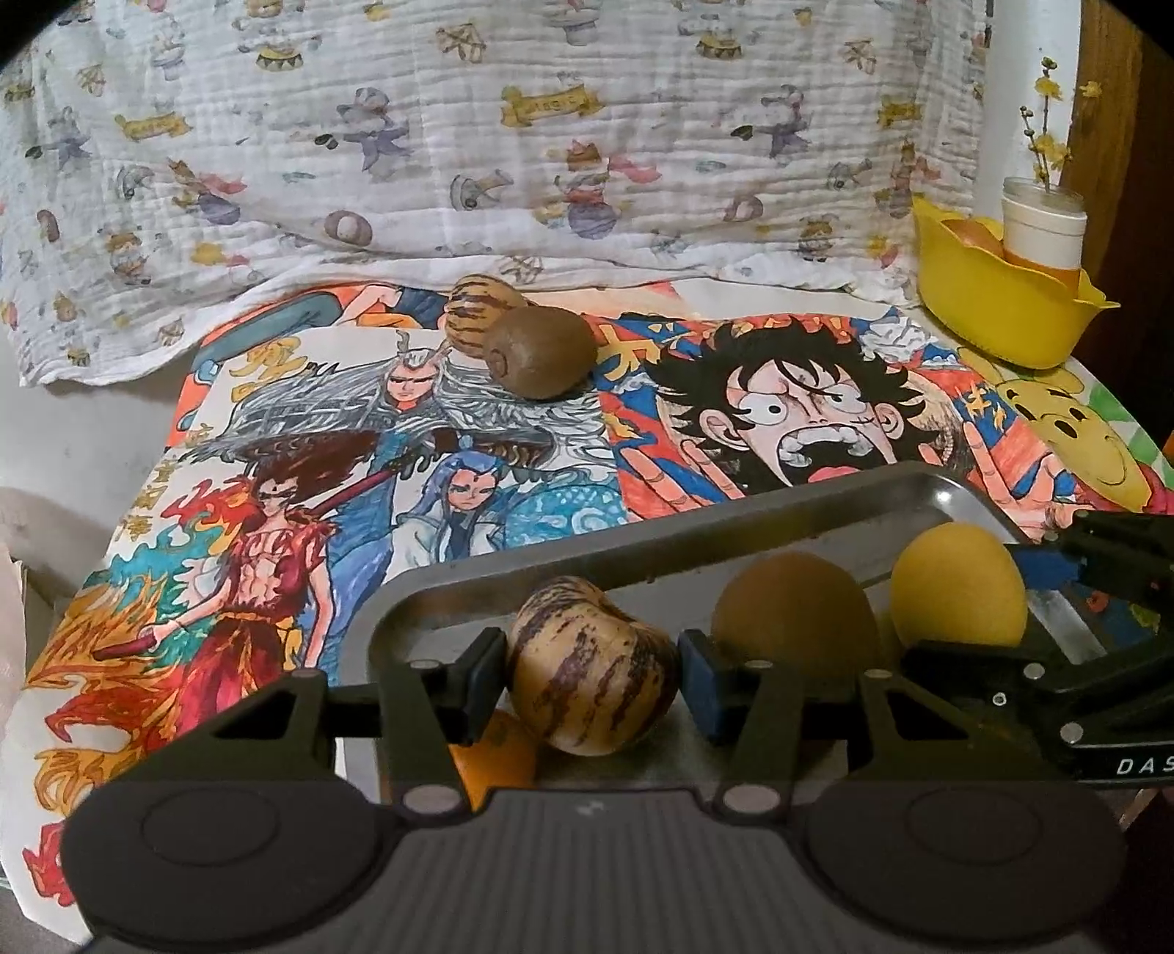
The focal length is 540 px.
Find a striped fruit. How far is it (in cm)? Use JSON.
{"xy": [593, 677], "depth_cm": 12.9}
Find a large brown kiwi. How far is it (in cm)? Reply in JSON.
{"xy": [540, 352], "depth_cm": 27.6}
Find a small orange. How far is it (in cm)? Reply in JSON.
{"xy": [503, 759], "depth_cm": 13.1}
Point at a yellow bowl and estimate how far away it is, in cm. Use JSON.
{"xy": [1017, 312], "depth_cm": 31.5}
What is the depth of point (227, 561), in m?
0.195
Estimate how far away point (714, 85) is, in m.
0.305
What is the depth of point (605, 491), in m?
0.247
